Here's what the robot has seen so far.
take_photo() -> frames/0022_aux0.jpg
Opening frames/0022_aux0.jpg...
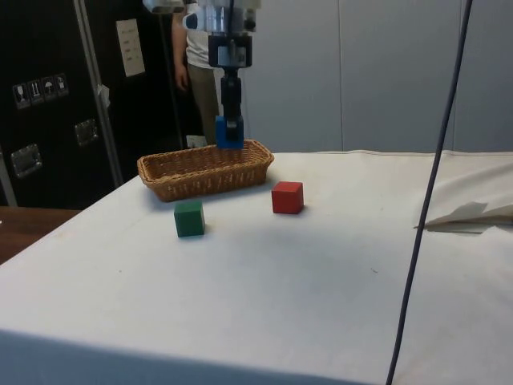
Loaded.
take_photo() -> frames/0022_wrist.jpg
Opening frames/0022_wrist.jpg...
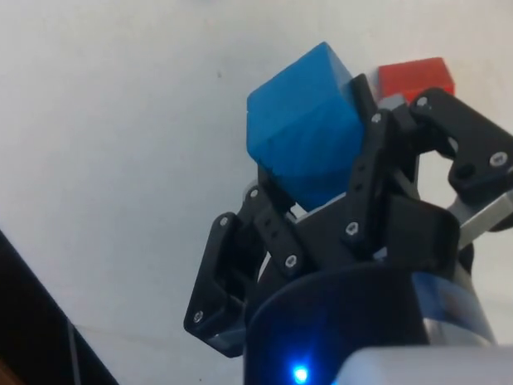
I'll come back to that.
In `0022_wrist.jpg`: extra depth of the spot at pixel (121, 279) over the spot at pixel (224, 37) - 7.3 inches
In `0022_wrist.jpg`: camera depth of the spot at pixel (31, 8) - 16.0 inches
